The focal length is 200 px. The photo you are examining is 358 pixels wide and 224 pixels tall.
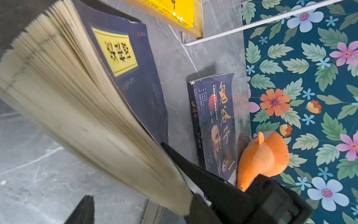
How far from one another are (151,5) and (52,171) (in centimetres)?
18.6

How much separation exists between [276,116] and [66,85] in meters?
0.757

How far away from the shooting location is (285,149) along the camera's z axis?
630 mm

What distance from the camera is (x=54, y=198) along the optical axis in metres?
0.160

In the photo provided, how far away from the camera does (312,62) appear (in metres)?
0.693

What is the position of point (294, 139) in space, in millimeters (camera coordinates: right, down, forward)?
(358, 78, 731)

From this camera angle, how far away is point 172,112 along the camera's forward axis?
32.0 centimetres

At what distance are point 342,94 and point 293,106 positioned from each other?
0.390 feet

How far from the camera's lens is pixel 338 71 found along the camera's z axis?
2.181 ft

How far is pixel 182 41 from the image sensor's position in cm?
35.5

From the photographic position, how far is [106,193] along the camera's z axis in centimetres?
20.8

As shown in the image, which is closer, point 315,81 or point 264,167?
point 264,167

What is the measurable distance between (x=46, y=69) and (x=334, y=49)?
0.786 metres

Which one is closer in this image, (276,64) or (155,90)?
(155,90)

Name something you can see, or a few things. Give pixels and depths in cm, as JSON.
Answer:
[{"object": "yellow label", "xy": [117, 56], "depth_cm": 17.5}]

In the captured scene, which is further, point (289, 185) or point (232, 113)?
point (289, 185)

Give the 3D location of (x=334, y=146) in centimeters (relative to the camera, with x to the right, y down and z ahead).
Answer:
(44.0, 8.8, 68.5)

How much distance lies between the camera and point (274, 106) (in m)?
0.751
